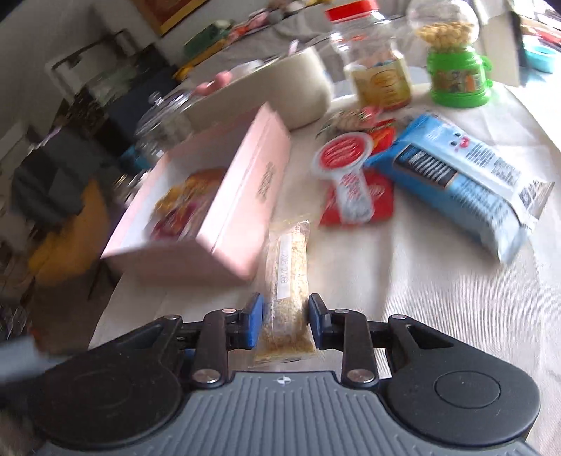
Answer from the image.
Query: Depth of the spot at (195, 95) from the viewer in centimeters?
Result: The range from the camera to the spot at (195, 95) is 34.2 cm.
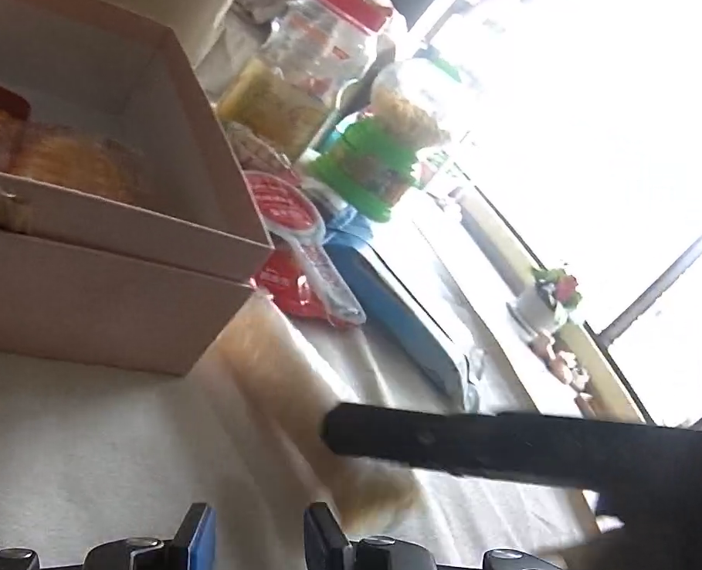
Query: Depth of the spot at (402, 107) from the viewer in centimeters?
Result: The range from the camera to the spot at (402, 107) is 47.3 cm.
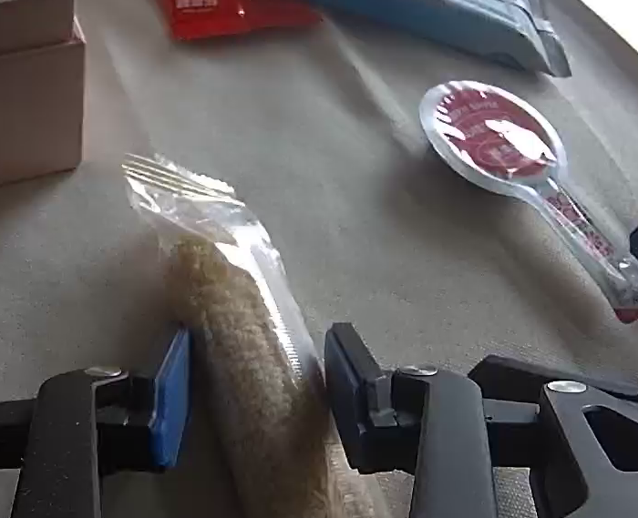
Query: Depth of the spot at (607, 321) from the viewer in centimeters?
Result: The range from the camera to the spot at (607, 321) is 22.2 cm.
